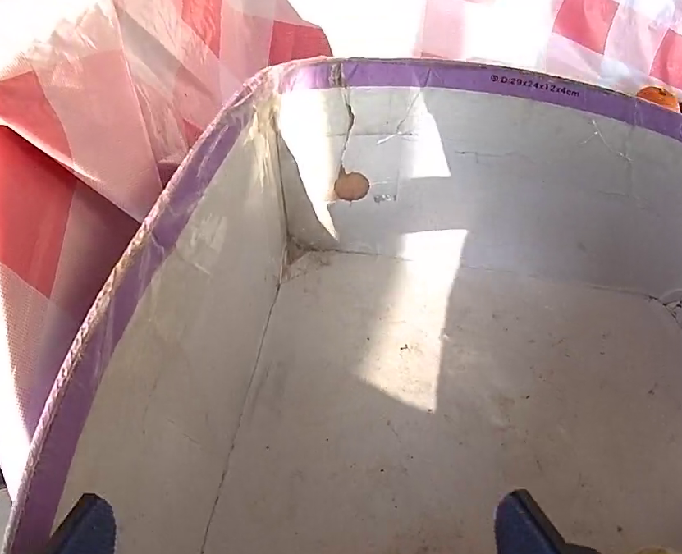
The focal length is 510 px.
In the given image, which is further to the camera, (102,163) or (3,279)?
(102,163)

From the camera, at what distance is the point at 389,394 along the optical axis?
0.233 metres

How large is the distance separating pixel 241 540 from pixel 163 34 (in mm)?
231

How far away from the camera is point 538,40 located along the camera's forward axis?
37.9 centimetres

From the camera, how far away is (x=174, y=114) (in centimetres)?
22.0

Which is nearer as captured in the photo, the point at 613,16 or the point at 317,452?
the point at 317,452

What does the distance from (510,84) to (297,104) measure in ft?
0.307

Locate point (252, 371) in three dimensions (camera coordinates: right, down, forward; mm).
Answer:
(-43, 45, 241)

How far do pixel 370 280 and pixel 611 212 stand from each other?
5.31 inches

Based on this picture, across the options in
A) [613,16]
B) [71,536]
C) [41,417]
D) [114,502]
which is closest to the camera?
[71,536]

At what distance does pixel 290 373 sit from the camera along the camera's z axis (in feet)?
0.794

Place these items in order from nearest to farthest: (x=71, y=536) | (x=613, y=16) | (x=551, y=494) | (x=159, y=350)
(x=71, y=536)
(x=159, y=350)
(x=551, y=494)
(x=613, y=16)

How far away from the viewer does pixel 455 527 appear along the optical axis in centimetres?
19.2

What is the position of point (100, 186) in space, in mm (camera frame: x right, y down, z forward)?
(-74, -31, 146)

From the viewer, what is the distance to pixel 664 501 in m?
0.190

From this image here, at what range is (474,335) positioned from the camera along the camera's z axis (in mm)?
252

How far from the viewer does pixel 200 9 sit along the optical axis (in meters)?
0.255

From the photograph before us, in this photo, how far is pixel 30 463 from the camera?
10.0 centimetres

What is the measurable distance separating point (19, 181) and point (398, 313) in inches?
7.57

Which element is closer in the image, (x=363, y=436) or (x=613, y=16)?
(x=363, y=436)

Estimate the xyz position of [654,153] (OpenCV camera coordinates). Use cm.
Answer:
(14.7, -6.5, 20.2)

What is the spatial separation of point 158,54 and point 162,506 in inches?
7.51

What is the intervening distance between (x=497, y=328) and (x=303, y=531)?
0.140m
